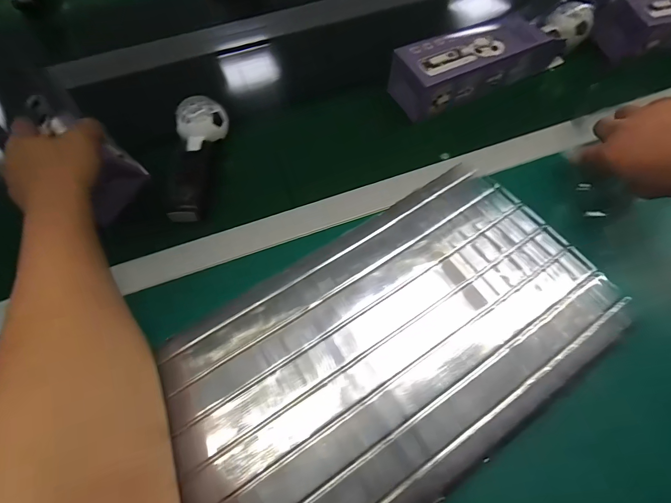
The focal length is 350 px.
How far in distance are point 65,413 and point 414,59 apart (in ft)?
1.540

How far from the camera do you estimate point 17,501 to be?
0.151 meters

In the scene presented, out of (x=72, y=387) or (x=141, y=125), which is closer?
(x=72, y=387)

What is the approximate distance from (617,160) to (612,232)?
10.2 centimetres

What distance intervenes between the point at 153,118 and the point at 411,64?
39.4 cm

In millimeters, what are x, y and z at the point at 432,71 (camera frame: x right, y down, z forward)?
(117, -216, 419)

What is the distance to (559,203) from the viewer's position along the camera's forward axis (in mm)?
401

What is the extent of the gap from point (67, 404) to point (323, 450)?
5.70 inches

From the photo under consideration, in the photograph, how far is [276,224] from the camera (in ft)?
1.560

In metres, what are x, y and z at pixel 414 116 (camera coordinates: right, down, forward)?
(0.107, -0.184, 0.474)

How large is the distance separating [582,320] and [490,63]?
1.139ft

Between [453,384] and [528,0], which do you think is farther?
[528,0]

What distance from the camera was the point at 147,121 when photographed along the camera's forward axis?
0.535 metres

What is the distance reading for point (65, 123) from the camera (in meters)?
0.356

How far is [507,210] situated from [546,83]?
0.356 meters

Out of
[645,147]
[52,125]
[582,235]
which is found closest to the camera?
[645,147]

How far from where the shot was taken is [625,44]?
49.3 cm

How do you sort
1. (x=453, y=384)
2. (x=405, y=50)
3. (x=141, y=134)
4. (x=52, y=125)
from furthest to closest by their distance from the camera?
(x=141, y=134), (x=405, y=50), (x=52, y=125), (x=453, y=384)

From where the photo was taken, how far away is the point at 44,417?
176mm

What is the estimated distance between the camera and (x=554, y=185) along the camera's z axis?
1.324 ft

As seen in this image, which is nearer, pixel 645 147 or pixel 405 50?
pixel 645 147

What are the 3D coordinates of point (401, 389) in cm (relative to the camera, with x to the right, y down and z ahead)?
(4.4, 9.2, 23.3)

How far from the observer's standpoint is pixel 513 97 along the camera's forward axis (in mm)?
552
